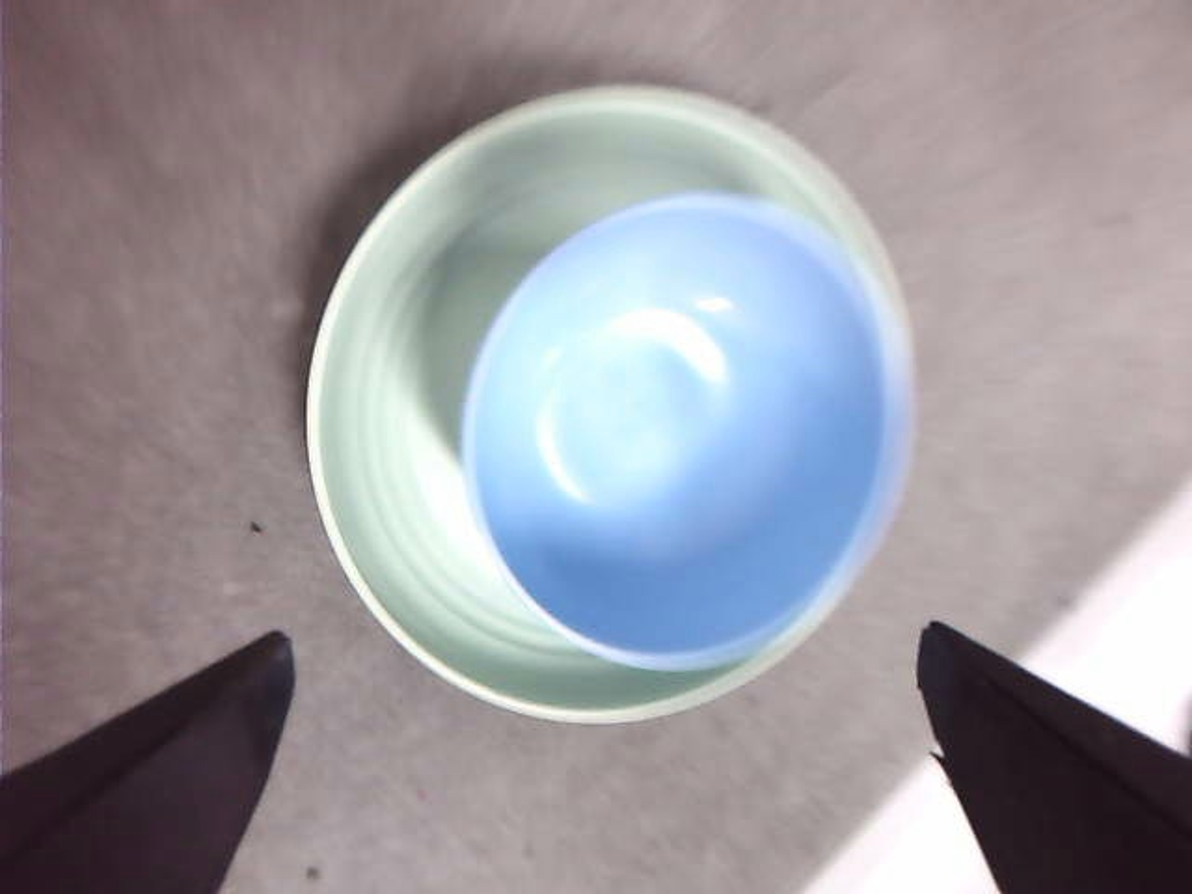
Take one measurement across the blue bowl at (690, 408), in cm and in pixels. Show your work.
Real size ≈ 13.5 cm
Edge pixels: (585, 229), (796, 623)
Apparent size = √((796 − 585)² + (623 − 229)²) = 447 px
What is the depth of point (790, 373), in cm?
28.6
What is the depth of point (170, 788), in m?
0.094
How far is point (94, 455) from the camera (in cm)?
25.3
